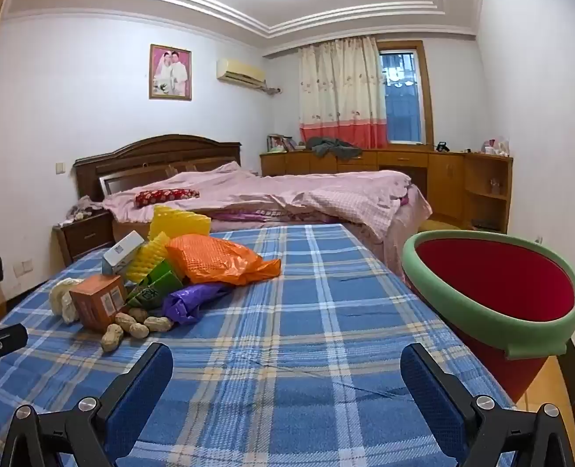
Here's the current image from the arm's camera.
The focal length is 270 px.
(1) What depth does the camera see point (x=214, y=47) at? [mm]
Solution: I'd estimate 2770 millimetres.
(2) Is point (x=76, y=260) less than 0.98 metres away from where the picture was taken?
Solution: no
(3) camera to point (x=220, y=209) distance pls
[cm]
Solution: Its depth is about 120.6 centimetres.
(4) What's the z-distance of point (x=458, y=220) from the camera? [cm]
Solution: Its depth is about 250.1 centimetres.
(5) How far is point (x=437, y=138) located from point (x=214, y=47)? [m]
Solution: Looks like 3.003 metres.
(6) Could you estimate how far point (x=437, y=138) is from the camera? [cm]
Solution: I'd say 289.7 centimetres.
